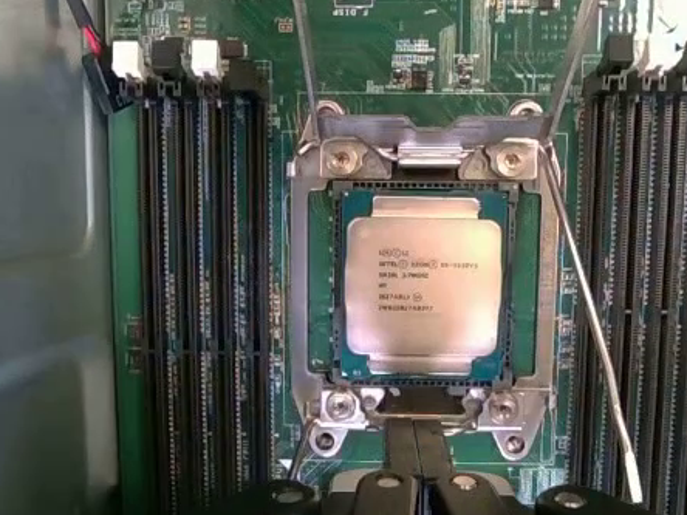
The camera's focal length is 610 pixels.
how far the open socket at pixel (406, 155) from the cpu at pixel (424, 296)
Answer in cm. Just the number. -> 3.9
If I'm looking through this camera, how far away is the cpu at pixel (424, 296) in cm? Just the number. -> 16.9
From this vantage point, how far off is the open socket at pixel (406, 155) in cm? Just the number. -> 16.8
Are the camera and the surface at (88, 10) separated by more than 40 cm? Answer yes or no. -> no
